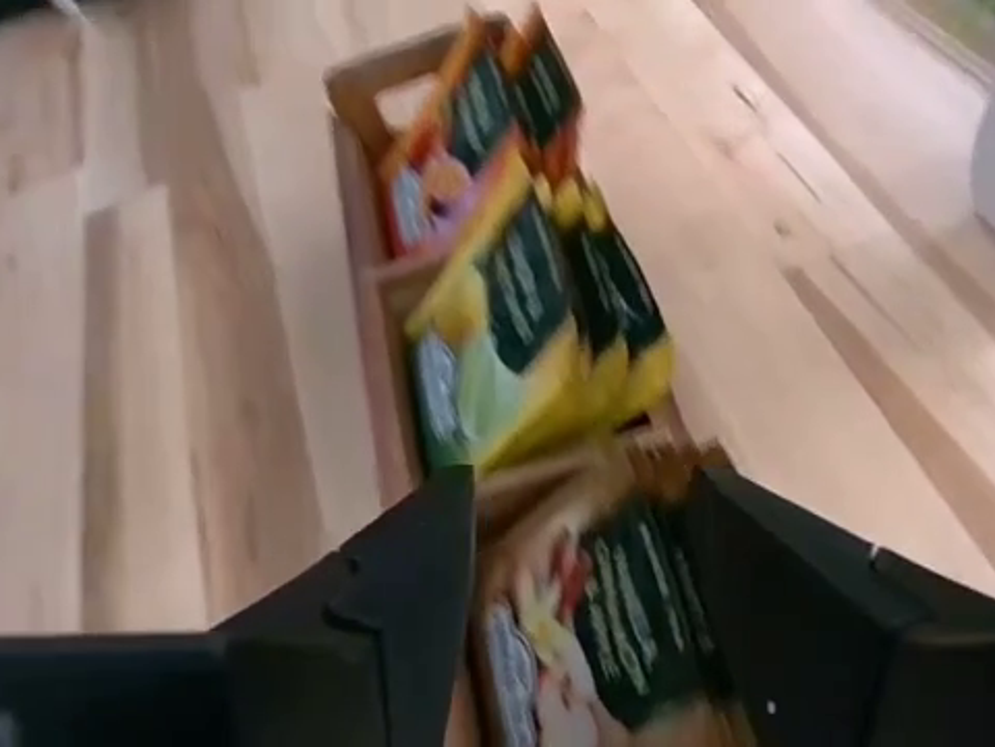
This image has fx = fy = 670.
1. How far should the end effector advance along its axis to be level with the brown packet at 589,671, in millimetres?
18
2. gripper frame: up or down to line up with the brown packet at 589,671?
down
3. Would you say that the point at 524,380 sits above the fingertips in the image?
yes
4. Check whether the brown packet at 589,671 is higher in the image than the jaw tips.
no
